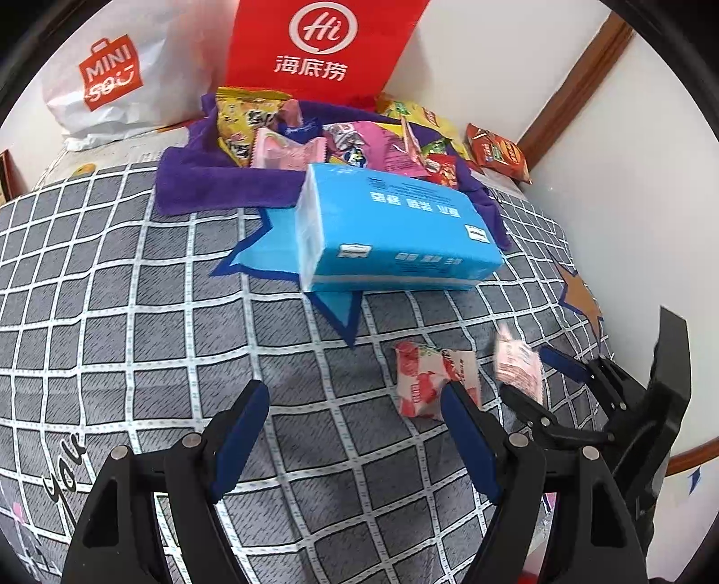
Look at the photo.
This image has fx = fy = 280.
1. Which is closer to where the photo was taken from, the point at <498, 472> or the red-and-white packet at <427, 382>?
point at <498, 472>
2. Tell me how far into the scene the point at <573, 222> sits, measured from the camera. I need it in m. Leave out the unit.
0.477
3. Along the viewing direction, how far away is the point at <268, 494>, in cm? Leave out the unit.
11.7
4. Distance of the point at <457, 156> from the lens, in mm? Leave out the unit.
334
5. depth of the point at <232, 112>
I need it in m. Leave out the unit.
0.168
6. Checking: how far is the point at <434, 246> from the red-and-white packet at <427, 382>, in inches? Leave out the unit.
3.5
